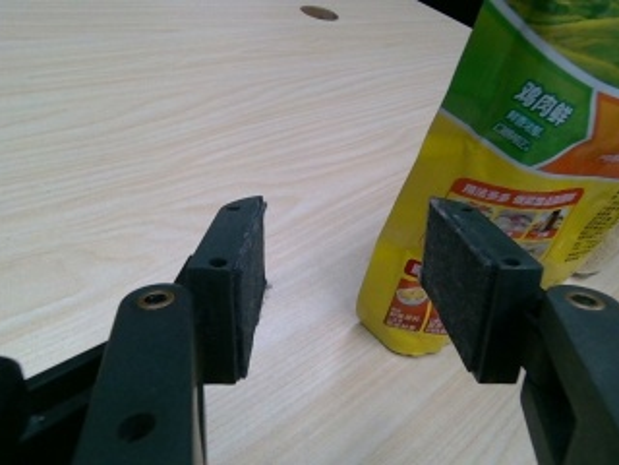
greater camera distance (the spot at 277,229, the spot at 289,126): the spot at 289,126
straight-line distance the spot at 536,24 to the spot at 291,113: 24.6 cm
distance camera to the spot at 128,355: 6.1 cm
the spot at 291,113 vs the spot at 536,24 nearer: the spot at 536,24
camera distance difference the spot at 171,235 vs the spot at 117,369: 15.6 cm
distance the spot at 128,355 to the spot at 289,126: 27.1 cm
